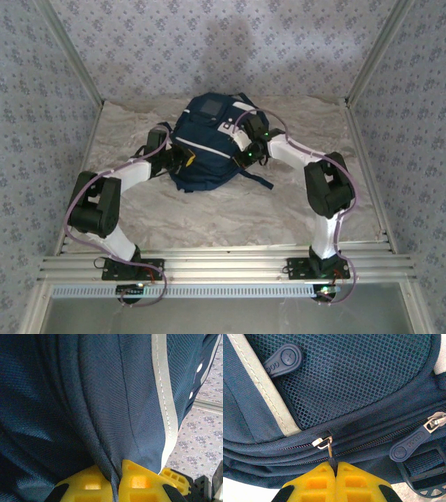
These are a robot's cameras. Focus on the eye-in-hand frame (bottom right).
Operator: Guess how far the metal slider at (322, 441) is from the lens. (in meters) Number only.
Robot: 0.101
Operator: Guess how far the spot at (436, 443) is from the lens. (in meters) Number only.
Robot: 0.114
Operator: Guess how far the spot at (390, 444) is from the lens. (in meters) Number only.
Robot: 0.109
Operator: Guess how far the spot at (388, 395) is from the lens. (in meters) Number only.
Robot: 0.094
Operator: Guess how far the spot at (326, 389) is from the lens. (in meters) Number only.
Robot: 0.096
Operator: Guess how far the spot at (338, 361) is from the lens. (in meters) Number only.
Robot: 0.090
